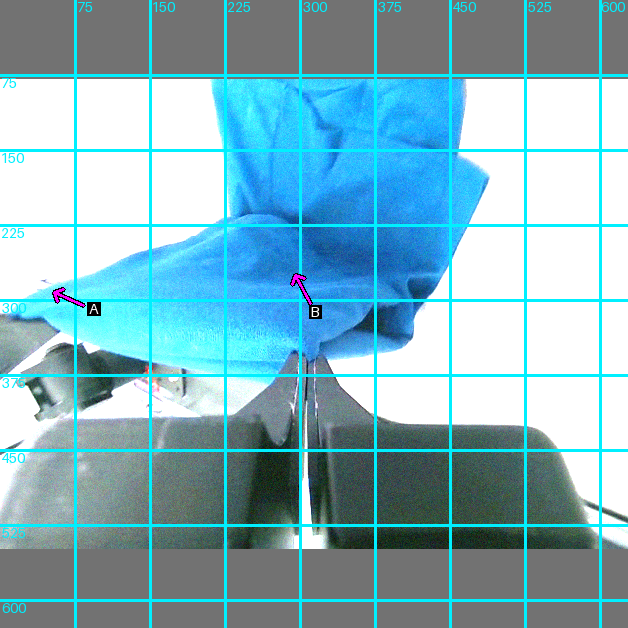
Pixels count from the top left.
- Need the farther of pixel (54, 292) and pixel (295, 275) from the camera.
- pixel (295, 275)
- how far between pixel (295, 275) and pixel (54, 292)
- 5.9 inches
